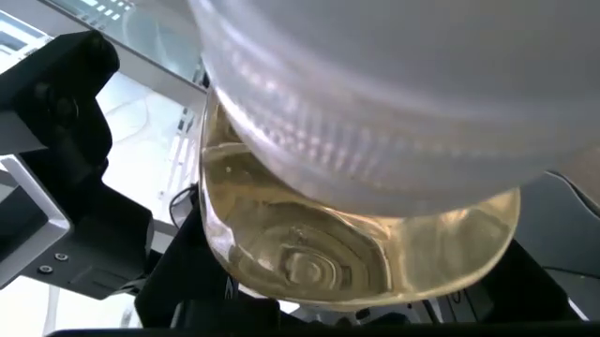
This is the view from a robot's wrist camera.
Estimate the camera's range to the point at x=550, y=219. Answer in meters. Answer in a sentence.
Relative to the camera, the point at x=550, y=219 sits at a depth of 1.075 meters.
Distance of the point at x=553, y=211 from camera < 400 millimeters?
No.
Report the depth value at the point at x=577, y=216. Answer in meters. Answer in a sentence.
In camera coordinates, the point at x=577, y=216 has a depth of 1.018 meters.
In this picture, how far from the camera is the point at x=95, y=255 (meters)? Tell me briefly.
The point at x=95, y=255 is at a depth of 0.212 meters.
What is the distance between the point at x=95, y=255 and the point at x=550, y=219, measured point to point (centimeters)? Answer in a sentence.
The direct distance between the point at x=95, y=255 and the point at x=550, y=219 works out to 135.4 centimeters.
